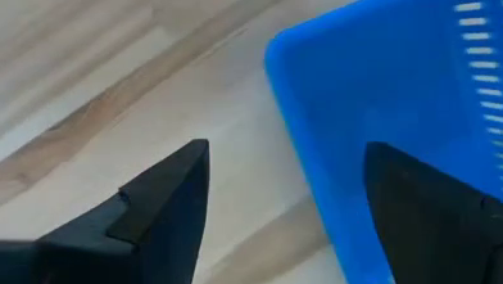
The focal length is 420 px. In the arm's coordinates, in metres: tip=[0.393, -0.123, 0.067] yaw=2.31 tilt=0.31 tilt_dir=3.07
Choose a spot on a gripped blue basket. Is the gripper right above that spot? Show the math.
Gripped blue basket: at (440, 70)
Going straight down, the gripper lands at: (240, 107)
Gap right in the picture ~ 0.098 m
Gap up in the picture ~ 0.014 m
Picture right, in the arm's axes = (cos(yaw), sin(yaw)) = (cos(2.31), sin(2.31)) = (-0.674, 0.739)
Picture up, in the arm's axes = (-sin(yaw), cos(yaw)) = (-0.739, -0.674)
Move = gap right * picture right + gap up * picture up = 0.098 * (-0.674, 0.739) + 0.014 * (-0.739, -0.674) = (-0.076, 0.063) m
Goal = tip + move = (0.393, -0.123) + (-0.076, 0.063) = (0.317, -0.060) m
Length of the move = sqrt((-0.076)**2 + 0.063**2) = 0.099 m
Lined up (within 0.02 m)? 0.099 >= 0.02, so no
